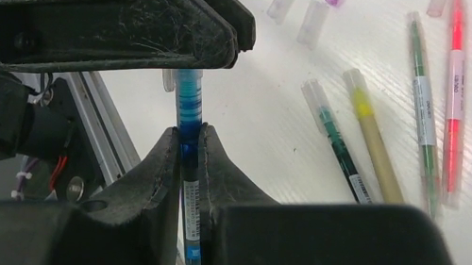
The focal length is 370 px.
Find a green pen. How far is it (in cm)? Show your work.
Pixel: (422, 89)
Edges: (414, 12), (435, 217)
Size in pixels = √((435 - 414)² + (217 - 12)²) = 206 px
True size ≈ 14.4 cm
Depth = focal length · true size / size in pixels = 370 · 14.4 / 206 = 25.9 cm
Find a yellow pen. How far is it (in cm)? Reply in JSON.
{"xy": [352, 76], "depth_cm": 28.7}
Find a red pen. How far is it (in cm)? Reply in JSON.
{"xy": [455, 107], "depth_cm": 23.9}
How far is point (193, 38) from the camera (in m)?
0.12
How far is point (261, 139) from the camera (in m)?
0.32
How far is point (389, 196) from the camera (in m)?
0.24
